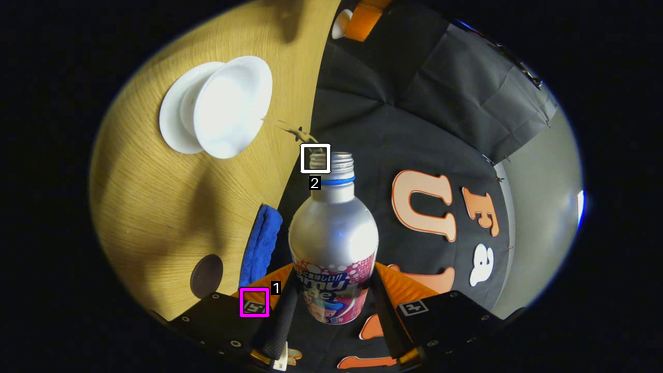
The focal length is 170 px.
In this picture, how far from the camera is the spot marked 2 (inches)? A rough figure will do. 4 inches
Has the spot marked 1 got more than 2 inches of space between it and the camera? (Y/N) Y
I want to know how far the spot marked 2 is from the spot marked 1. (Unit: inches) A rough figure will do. 4 inches
